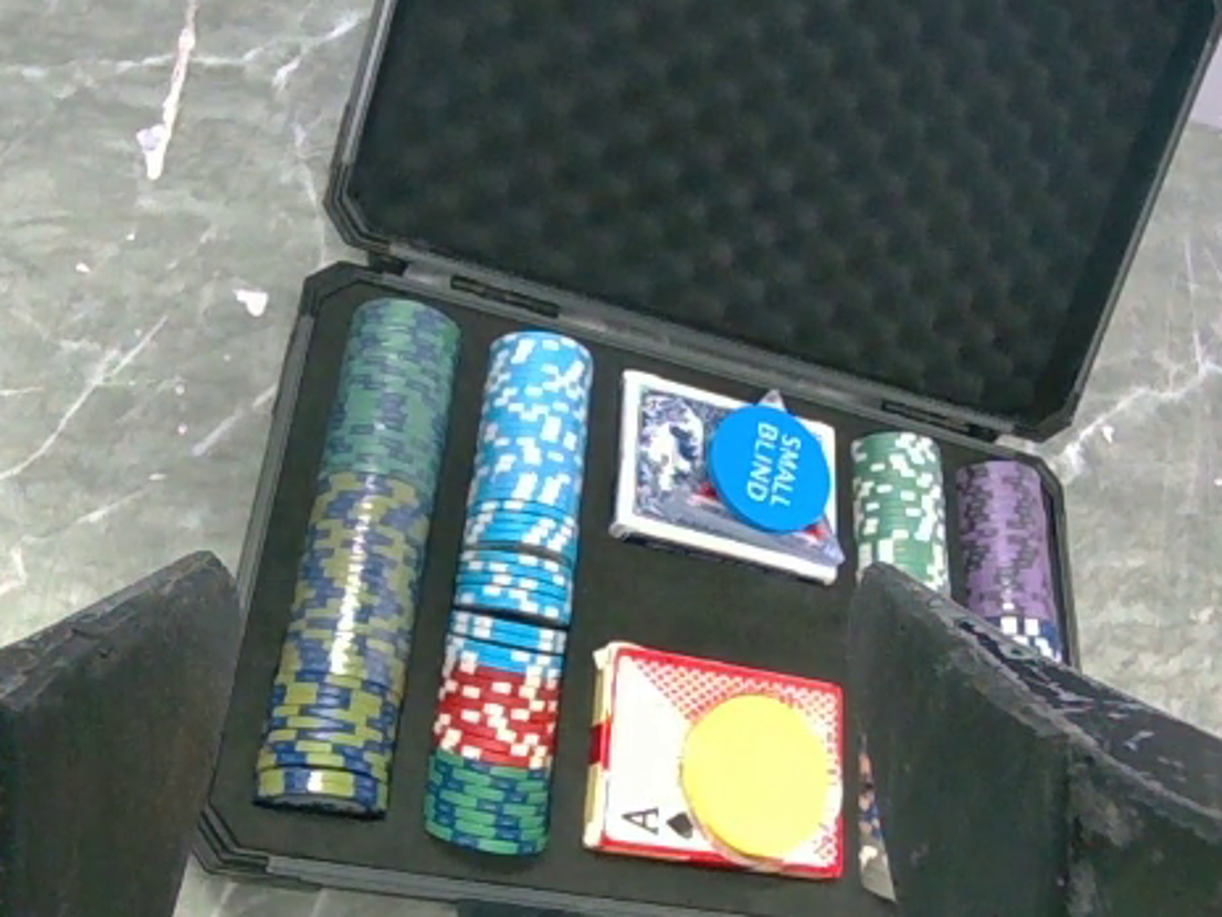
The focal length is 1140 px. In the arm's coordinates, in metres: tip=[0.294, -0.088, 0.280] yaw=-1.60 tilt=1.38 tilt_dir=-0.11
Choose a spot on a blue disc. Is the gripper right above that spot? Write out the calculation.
Blue disc: pixel (772, 472)
Going straight down, the gripper lands at: (283, 824)
Gap right in the picture ≈ 0.155 m
Gap up in the picture ≈ 0.130 m
Picture right, in the arm's axes = (cos(yaw), sin(yaw)) = (cos(-1.60), sin(-1.60)) = (-0.029, -1.000)
Picture up, in the arm's axes = (-sin(yaw), cos(yaw)) = (1.000, -0.029)
Move = gap right × picture right + gap up × picture up = 0.155 × (-0.029, -1.000) + 0.130 × (1.000, -0.029) = (0.126, -0.159) m
New position = tip + move = (0.294, -0.088) + (0.126, -0.159) = (0.420, -0.247) m
Distance to move = √(0.126² + (-0.159)²) = 0.203 m
Lined up (within 0.02 m)? 0.203 ≥ 0.02, so no
